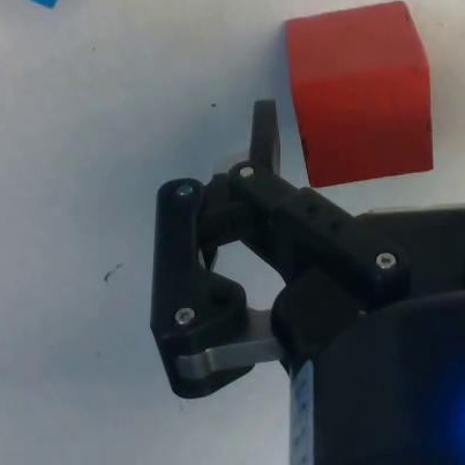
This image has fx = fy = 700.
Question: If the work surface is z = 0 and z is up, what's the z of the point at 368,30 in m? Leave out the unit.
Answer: 0.022

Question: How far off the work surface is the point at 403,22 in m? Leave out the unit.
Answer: 0.020

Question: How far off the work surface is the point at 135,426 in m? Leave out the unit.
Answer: 0.000

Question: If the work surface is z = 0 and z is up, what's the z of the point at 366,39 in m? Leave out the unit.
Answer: 0.028

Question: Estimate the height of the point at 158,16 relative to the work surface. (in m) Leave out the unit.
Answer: 0.000

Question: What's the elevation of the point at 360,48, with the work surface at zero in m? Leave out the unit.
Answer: 0.033

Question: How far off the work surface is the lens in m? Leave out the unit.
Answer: 0.263

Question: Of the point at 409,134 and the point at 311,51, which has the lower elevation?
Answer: point at 311,51

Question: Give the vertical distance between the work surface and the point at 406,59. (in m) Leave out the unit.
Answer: 0.046

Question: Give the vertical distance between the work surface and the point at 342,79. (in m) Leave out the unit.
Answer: 0.050

